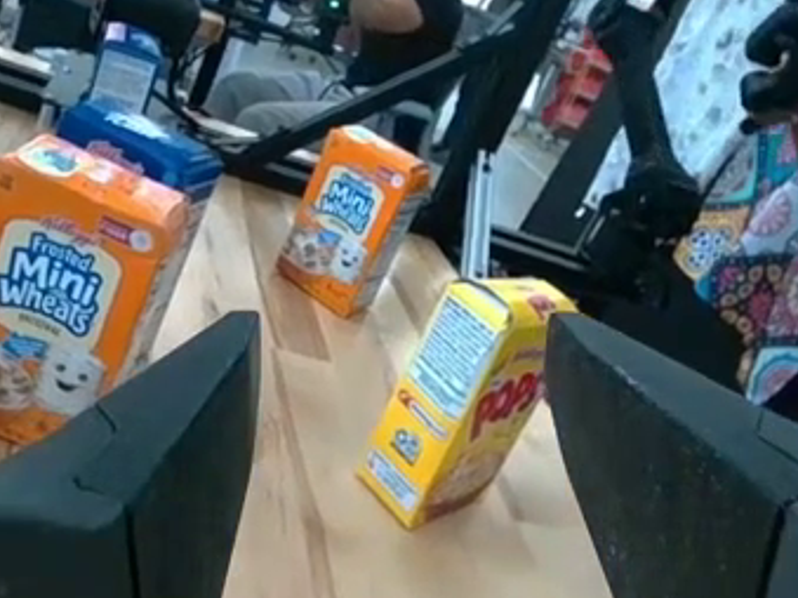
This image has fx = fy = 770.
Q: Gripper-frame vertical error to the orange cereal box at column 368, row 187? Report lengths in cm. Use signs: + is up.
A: -11.4
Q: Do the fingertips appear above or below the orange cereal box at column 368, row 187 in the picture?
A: below
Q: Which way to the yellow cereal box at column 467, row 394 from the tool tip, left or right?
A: right
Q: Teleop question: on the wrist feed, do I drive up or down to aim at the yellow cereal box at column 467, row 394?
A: down
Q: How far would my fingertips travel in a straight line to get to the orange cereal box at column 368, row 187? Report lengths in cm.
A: 44.9
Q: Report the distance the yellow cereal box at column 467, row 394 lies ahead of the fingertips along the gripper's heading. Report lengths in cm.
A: 21.2
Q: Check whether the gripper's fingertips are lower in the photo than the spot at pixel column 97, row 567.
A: no
